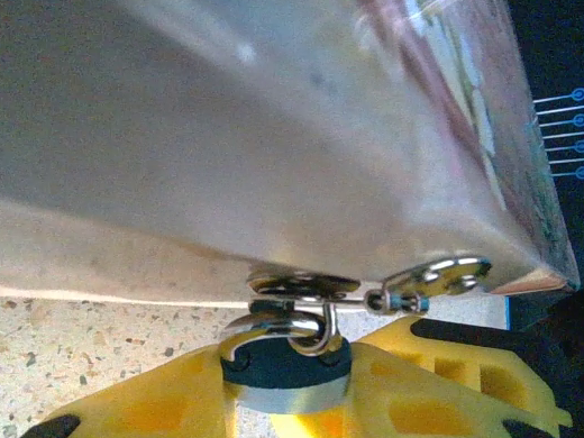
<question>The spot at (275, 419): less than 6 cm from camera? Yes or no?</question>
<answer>No.</answer>
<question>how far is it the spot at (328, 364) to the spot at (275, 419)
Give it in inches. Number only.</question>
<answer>1.7</answer>
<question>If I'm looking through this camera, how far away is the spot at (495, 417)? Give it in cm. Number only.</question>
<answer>6.4</answer>
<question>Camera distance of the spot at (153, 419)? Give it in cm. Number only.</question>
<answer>7.0</answer>
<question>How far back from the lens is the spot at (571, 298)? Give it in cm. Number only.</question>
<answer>13.7</answer>
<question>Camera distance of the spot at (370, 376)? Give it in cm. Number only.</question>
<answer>7.7</answer>
